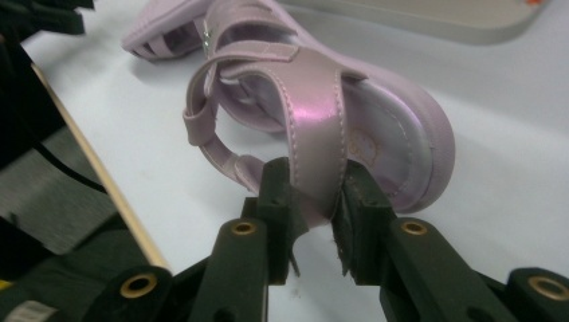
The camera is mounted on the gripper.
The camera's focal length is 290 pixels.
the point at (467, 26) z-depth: 7.4 in
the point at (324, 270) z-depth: 5.4 in
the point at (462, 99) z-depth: 6.7 in
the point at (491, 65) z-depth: 7.0 in
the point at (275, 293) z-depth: 5.5 in
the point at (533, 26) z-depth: 7.3 in
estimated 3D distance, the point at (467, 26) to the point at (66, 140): 69.3 in
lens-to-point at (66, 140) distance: 57.5 in
